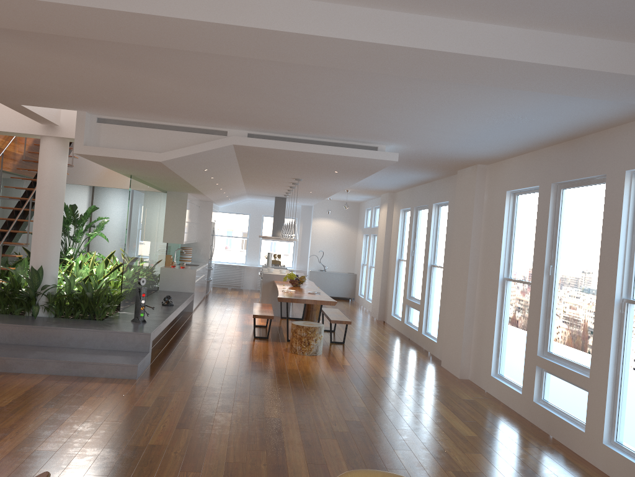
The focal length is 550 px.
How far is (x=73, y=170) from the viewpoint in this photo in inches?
428

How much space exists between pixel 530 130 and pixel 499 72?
188 cm

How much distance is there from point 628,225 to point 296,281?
633 cm

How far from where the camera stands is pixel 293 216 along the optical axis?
52.0ft

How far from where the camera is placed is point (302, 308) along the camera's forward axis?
12425 millimetres

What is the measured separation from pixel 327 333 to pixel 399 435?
4.77 metres

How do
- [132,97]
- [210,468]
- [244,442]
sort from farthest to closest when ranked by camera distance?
[132,97]
[244,442]
[210,468]

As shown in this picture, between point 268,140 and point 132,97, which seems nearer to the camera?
point 132,97

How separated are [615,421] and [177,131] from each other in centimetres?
488

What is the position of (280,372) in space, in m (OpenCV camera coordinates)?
(-0.43, 1.58, 6.45)

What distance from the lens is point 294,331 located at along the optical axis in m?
7.59

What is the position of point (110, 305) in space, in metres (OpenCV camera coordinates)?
(-2.54, 0.83, 6.75)

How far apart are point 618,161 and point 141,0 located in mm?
3701

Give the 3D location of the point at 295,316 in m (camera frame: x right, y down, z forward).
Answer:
(-0.45, 1.58, 11.16)

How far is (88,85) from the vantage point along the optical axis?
456 cm

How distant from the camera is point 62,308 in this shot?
266 inches

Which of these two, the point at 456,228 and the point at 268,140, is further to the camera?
the point at 456,228

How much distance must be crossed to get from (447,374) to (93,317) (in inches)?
180

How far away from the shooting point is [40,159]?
676 cm

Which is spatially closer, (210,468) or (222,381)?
(210,468)

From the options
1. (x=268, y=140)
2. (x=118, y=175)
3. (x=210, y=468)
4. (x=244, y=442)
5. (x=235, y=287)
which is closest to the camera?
(x=210, y=468)

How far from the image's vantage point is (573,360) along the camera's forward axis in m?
4.87

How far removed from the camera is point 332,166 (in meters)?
6.95
